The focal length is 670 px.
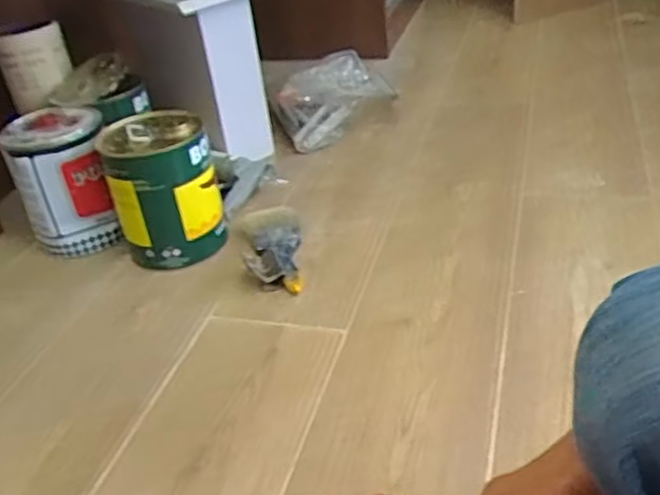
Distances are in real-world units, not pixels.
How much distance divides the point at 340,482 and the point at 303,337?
0.238 m

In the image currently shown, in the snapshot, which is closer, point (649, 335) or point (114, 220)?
point (649, 335)

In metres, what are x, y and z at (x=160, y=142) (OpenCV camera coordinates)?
(-0.252, -0.156, 1.001)

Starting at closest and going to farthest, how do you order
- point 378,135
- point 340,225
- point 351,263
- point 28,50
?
point 351,263 → point 340,225 → point 28,50 → point 378,135

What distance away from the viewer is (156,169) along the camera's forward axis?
982 millimetres

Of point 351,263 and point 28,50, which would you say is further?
point 28,50

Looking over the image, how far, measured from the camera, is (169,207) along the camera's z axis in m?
1.025

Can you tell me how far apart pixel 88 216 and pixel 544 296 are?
0.739 meters

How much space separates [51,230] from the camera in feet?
3.687

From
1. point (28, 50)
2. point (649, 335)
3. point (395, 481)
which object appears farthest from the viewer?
point (28, 50)

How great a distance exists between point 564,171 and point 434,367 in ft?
1.777

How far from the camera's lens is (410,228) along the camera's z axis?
107.5 centimetres

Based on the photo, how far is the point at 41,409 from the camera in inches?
33.91

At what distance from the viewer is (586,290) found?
0.924m

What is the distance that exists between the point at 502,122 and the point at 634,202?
1.305 ft

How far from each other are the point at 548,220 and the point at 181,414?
636mm

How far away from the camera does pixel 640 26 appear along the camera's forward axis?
6.232 feet

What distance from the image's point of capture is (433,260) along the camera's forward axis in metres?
0.993

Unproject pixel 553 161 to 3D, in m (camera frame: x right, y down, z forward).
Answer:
(0.405, -0.156, 1.219)

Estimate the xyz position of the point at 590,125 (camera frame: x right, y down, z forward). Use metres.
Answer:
(0.522, -0.244, 1.348)

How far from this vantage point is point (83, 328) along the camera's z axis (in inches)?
39.40

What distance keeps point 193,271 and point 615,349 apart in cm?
86.8

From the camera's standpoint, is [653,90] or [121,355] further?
[653,90]
